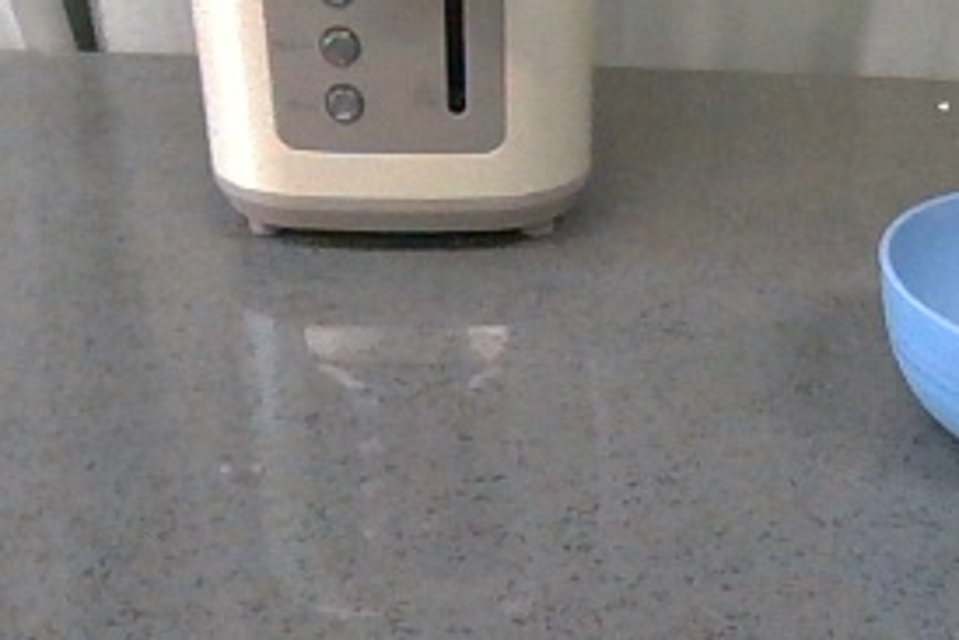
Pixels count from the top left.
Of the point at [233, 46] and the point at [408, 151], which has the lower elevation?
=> The point at [408, 151]
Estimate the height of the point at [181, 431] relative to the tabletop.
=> Approx. 0.0 inches
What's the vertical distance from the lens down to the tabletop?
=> Approx. 8.9 inches
